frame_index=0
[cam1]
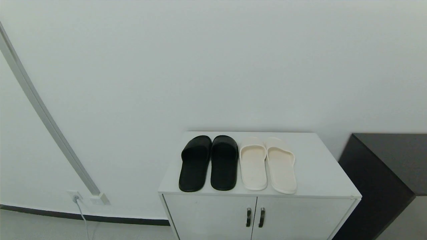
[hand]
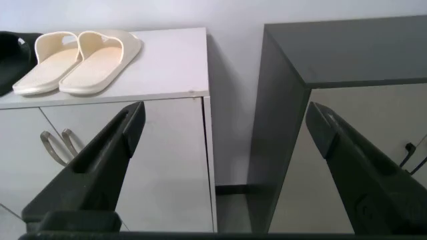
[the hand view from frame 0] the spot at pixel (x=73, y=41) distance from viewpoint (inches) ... 17.4
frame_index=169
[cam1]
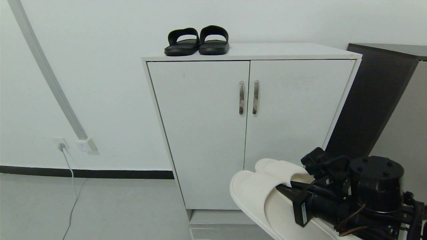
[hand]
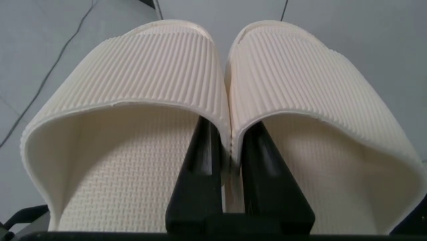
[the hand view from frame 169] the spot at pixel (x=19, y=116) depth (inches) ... 30.2
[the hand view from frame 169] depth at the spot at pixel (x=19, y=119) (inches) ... 30.3
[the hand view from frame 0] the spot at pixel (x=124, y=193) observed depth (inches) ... 18.4
